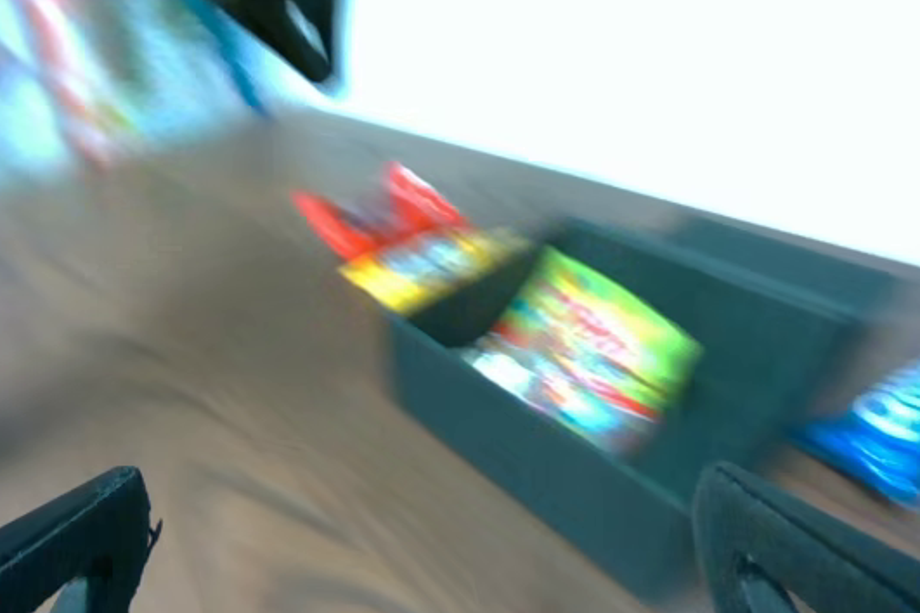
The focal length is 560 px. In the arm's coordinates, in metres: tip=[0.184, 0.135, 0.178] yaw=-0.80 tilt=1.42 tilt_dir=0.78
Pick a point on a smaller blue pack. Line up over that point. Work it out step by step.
Smaller blue pack: pixel (896, 442)
Spot straight below the gripper: below the picture
Offset right in the picture: about 0.248 m
Offset up in the picture: about 0.149 m
Picture right, in the arm's axes = (cos(yaw), sin(yaw)) = (cos(-0.80), sin(-0.80)) = (0.697, -0.717)
Picture up, in the arm's axes = (-sin(yaw), cos(yaw)) = (0.717, 0.697)
Move = offset right * picture right + offset up * picture up = 0.248 * (0.697, -0.717) + 0.149 * (0.717, 0.697) = (0.280, -0.074) m
Goal = tip + move = (0.184, 0.135) + (0.280, -0.074) = (0.464, 0.061) m
Length of the move = sqrt(0.280^2 + (-0.074)^2) = 0.290 m
Lined up before moving (within 0.02 m)? 0.290 >= 0.02, so no
